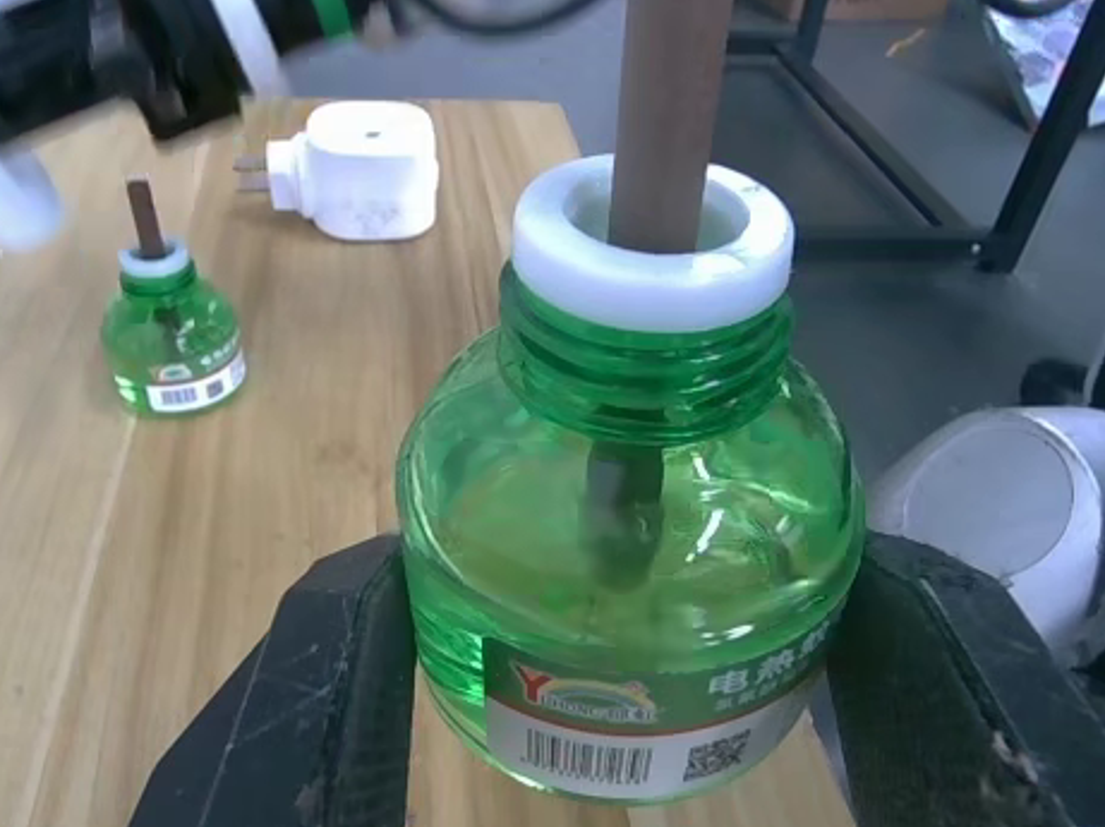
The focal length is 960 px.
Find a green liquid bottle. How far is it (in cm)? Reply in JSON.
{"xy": [173, 358], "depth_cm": 29.9}
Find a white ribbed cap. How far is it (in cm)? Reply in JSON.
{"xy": [717, 286], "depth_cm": 6.7}
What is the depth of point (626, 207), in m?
0.070
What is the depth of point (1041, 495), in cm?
29.5
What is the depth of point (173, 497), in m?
0.281
